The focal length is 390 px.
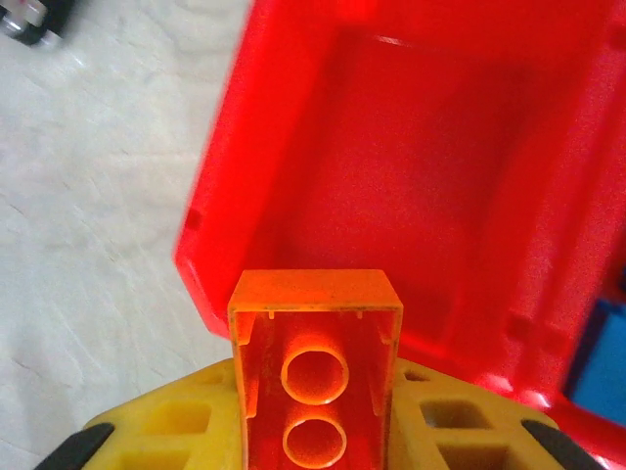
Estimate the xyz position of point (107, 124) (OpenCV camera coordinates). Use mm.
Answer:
(-127, -70, 241)

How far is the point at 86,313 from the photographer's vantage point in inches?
9.54

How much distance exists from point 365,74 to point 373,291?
15.6 cm

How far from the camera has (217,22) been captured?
224 millimetres

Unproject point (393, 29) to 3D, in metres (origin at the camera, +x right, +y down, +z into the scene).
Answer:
(0.041, -0.100, 0.186)

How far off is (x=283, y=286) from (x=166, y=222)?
6.78 inches

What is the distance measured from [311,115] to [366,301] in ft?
0.476

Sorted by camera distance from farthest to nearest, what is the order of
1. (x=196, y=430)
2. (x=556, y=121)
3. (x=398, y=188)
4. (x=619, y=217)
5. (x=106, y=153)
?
(x=106, y=153) → (x=398, y=188) → (x=556, y=121) → (x=619, y=217) → (x=196, y=430)

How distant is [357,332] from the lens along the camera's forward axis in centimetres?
8.2

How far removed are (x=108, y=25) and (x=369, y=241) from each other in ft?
0.702

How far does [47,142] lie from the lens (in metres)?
0.252

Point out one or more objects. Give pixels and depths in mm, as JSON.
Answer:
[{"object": "hollow orange brick", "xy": [316, 377], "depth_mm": 82}]

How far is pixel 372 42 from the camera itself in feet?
0.649

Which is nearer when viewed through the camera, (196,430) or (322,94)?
(196,430)

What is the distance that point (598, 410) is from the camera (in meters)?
0.146

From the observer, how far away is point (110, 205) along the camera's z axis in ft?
0.786

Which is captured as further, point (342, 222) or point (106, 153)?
point (106, 153)

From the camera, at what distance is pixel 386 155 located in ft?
0.649
